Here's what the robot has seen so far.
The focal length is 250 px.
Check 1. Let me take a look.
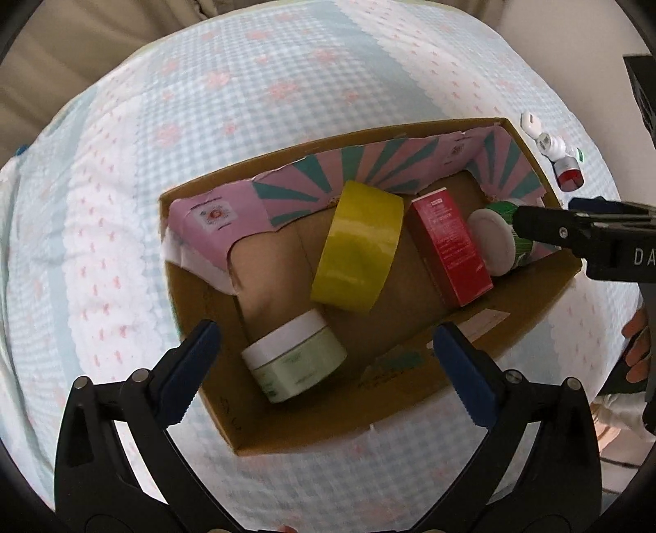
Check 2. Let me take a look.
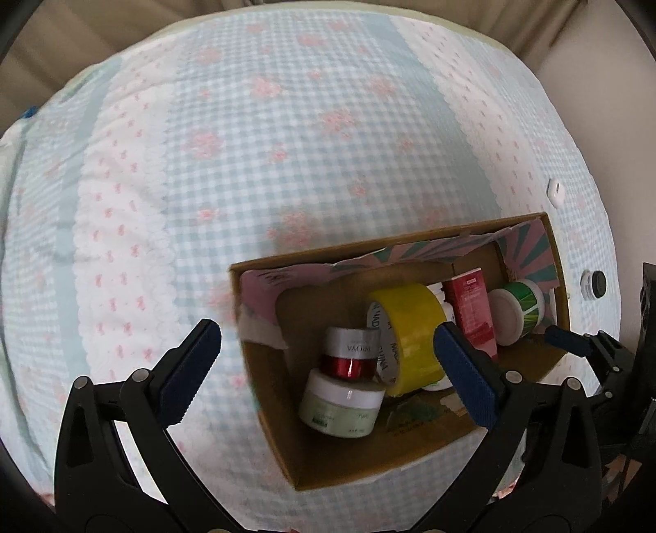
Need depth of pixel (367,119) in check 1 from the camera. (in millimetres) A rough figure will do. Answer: I'd say 274 millimetres.
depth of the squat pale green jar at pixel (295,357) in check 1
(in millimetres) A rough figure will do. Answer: The depth is 149 millimetres.
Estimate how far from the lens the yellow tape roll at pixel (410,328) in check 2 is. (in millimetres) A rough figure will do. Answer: Around 166 millimetres.
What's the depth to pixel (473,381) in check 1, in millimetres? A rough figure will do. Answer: Roughly 68 millimetres.
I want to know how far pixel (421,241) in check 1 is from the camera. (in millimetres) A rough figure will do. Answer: About 216 millimetres.
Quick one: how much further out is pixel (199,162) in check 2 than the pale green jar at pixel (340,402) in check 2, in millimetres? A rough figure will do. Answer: Just about 86 millimetres.
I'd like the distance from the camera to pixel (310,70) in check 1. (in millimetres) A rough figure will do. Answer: 298 millimetres from the camera.
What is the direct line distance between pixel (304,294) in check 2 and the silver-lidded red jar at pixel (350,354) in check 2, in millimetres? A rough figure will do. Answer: Straight line: 74 millimetres.
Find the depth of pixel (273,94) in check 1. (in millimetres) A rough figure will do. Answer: Pixel (273,94) in check 1 sits about 282 millimetres away.
